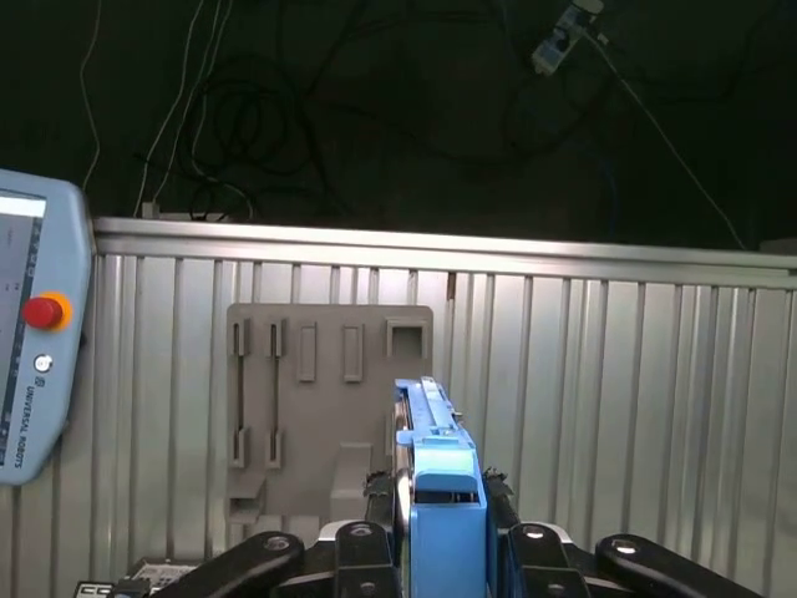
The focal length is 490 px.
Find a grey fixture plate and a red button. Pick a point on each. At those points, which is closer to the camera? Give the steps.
Grey fixture plate: at (330, 399), depth ≈ 49.8 cm
Red button: at (42, 312), depth ≈ 44.2 cm
Depths: 44.2 < 49.8
Answer: red button
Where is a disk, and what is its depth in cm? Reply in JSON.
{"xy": [438, 481], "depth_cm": 13.6}
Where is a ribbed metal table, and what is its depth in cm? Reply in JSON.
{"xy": [623, 399], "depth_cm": 51.4}
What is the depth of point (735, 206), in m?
1.32
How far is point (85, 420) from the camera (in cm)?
50.2
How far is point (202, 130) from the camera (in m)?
1.32
